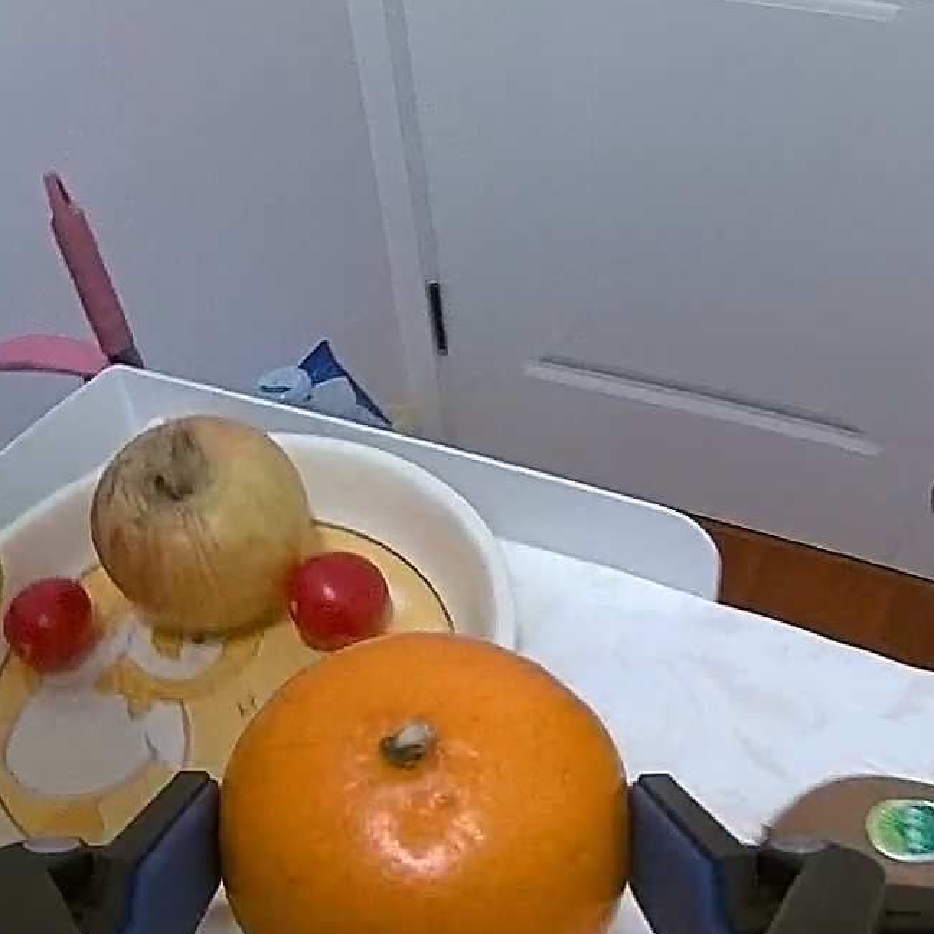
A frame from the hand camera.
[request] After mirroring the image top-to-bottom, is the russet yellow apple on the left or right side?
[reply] left
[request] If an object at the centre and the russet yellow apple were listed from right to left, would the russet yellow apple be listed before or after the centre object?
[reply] after
